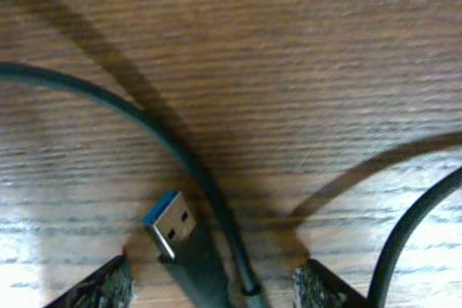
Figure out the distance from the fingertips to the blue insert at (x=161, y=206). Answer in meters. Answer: Approximately 0.030 m
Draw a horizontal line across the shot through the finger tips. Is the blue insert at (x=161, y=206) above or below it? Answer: Above
